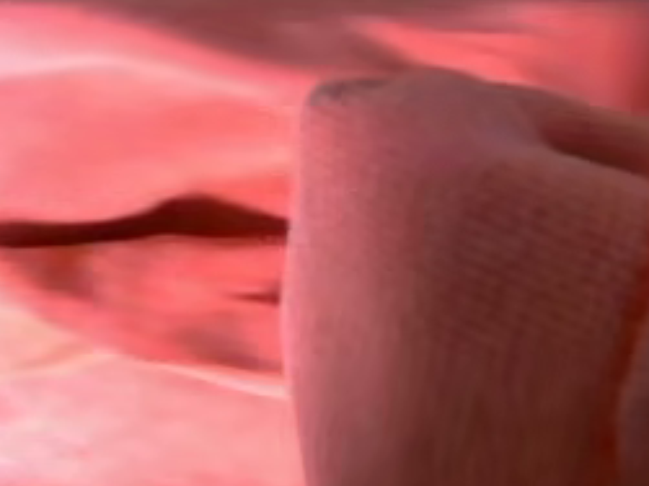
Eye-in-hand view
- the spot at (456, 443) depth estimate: 0.074 m
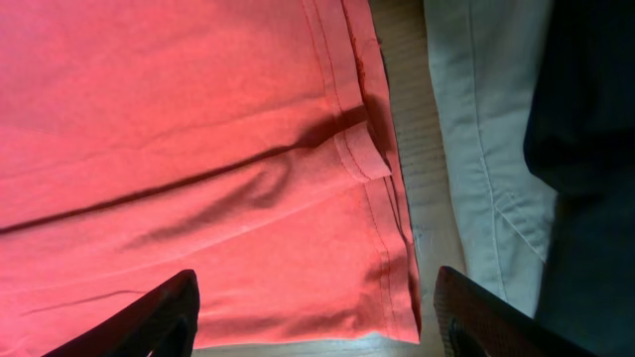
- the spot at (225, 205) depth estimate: 0.214 m
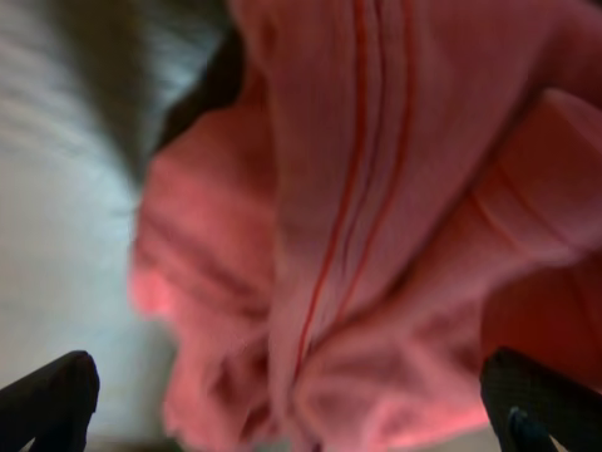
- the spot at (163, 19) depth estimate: 0.085 m
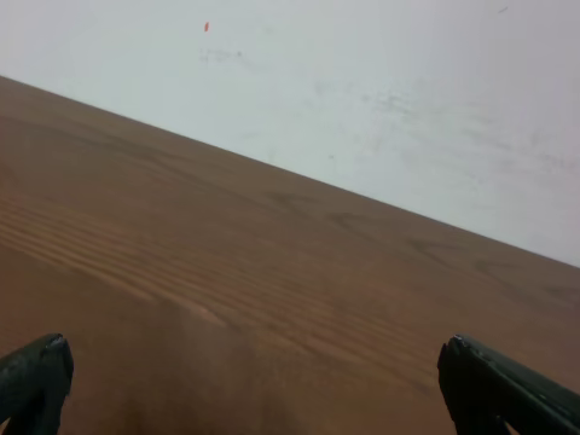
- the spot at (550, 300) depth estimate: 0.527 m
